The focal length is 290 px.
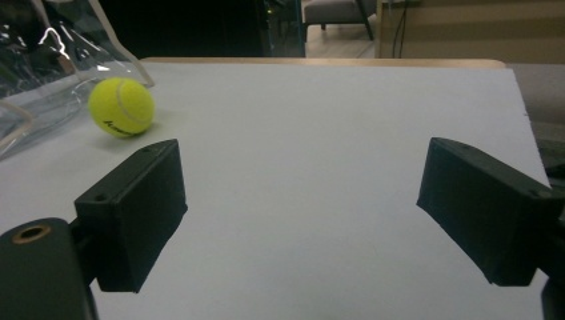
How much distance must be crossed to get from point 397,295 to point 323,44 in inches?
127.55

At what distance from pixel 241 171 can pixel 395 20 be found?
1.41 metres

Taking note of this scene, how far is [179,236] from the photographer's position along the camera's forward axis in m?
0.20

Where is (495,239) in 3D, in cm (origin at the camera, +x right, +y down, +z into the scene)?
(5.5, 2.0, 7.4)

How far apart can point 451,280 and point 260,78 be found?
37.5cm

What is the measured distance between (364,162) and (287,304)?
12.8 cm

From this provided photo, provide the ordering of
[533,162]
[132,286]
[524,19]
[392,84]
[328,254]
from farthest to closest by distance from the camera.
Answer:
[524,19] > [392,84] > [533,162] > [328,254] > [132,286]

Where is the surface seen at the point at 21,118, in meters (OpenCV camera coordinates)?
(-0.326, -0.052, 0.360)

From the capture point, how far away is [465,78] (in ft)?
1.11

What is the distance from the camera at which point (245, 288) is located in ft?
0.52

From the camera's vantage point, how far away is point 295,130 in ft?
0.97

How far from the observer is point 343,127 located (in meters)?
0.28

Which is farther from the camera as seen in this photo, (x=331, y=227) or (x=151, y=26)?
(x=151, y=26)

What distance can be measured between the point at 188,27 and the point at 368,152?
1378mm

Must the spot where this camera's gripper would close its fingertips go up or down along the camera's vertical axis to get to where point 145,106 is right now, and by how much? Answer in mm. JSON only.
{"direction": "up", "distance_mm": 67}

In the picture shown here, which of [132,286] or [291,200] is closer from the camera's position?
[132,286]

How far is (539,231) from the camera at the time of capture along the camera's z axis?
0.07 meters

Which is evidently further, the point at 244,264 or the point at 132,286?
the point at 244,264

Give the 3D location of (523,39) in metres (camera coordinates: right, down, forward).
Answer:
(0.978, -0.489, 1.167)

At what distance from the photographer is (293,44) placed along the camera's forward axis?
2.03 m

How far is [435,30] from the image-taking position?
4.245ft

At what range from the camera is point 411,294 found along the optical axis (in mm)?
142

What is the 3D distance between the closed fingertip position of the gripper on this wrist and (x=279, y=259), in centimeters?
7.9

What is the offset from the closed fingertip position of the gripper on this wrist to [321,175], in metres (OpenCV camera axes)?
(0.022, 0.006, 0.115)

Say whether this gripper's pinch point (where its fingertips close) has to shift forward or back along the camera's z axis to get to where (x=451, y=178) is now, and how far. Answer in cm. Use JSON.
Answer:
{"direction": "back", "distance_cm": 2.5}

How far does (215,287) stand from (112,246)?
0.11 m

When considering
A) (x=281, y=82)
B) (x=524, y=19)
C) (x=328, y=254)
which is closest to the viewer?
(x=328, y=254)
